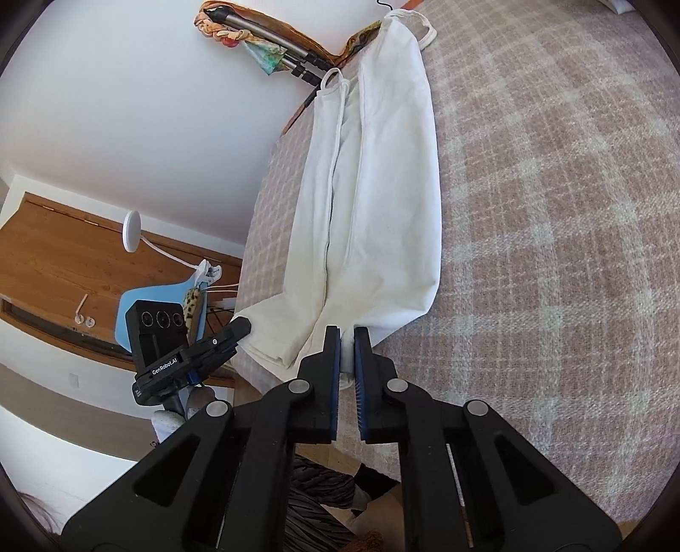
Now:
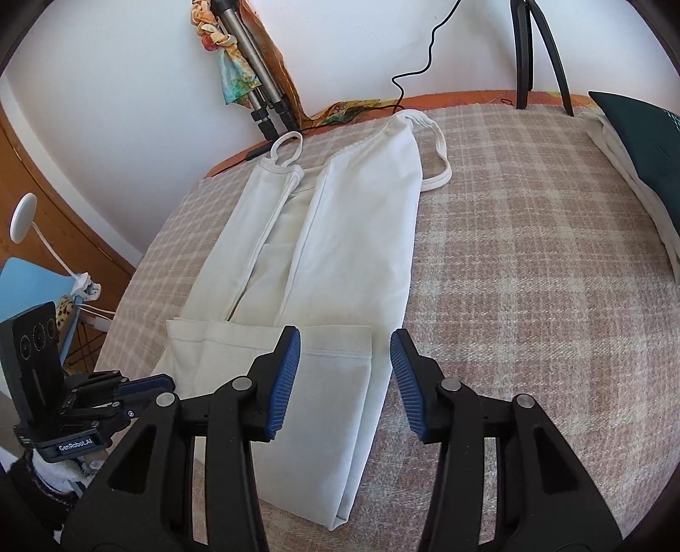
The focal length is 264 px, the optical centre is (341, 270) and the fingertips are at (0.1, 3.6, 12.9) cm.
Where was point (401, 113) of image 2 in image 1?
[389, 16]
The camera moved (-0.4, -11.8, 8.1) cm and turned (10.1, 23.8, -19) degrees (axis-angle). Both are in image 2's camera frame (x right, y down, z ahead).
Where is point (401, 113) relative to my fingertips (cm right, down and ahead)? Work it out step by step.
Same point in image 1: (389, 16)
Lens distortion: too large to triangulate
Estimated depth ≈ 21.7 cm
Right of the camera ≈ 5.8 cm
Down from the camera ≈ -15.2 cm
From the fingertips = (right, down, depth) - fingertips = (5.8, -15.2, 21.7) - (0.1, 3.6, 12.9) = (5.7, -18.8, 8.8) cm
Between the fingers? no
